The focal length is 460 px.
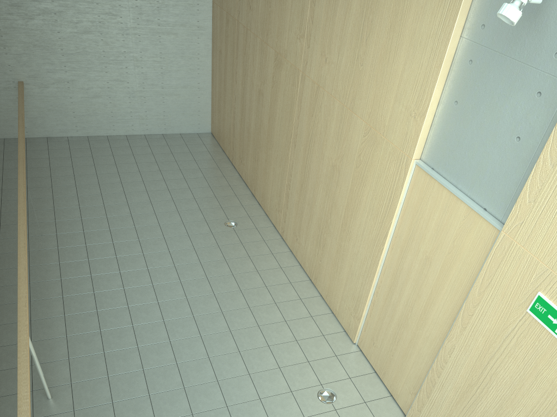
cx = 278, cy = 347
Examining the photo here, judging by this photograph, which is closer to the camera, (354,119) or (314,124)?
(354,119)

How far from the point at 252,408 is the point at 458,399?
1.78 metres

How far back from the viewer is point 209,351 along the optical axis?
472 centimetres

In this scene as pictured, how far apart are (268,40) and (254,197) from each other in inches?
82.3

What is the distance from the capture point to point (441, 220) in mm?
3478

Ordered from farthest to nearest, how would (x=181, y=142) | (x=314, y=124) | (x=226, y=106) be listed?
1. (x=181, y=142)
2. (x=226, y=106)
3. (x=314, y=124)

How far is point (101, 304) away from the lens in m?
5.03

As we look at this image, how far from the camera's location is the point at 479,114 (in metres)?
3.03

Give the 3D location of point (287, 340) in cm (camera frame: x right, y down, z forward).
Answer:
(10, -6, 496)

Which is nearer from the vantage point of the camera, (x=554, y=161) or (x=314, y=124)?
(x=554, y=161)

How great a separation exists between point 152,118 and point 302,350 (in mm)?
5858

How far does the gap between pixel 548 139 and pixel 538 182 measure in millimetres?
241

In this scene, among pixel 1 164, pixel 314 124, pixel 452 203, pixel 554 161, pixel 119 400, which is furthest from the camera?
pixel 1 164

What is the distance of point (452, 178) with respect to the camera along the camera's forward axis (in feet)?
11.0

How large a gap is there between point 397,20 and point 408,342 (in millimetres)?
2531

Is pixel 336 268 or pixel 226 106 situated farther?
pixel 226 106

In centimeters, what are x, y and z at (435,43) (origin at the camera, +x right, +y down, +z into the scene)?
(108, -209, 318)

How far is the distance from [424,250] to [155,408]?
267cm

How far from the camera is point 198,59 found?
7.85 metres

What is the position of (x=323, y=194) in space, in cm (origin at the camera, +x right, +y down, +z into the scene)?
(49, -167, 507)

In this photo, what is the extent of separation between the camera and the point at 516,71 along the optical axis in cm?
273

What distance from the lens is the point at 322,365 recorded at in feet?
15.6

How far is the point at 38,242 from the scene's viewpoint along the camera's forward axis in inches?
225
